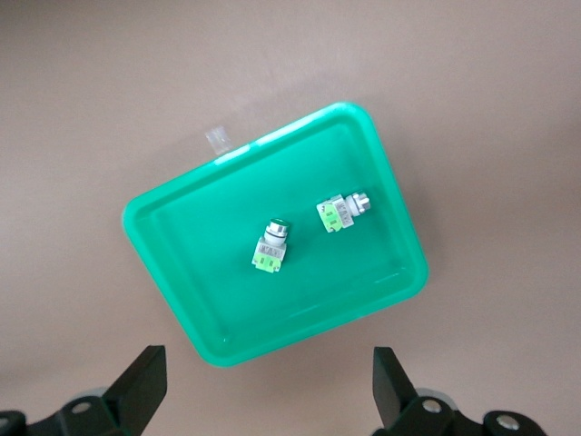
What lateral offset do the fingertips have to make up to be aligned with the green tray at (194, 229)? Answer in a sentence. Lining my fingers up with the green tray takes a sideways move of 12.2cm to the left.
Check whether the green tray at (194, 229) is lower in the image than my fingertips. No.
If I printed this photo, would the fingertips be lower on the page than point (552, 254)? Yes.
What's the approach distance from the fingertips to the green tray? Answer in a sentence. Ignoring sideways offset, the green tray is ahead of the fingertips along the gripper's pointing direction by 30.9cm.
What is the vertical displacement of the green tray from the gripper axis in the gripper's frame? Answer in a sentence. In the tool frame, the green tray's up/down displacement from the approach line is 2.5cm up.
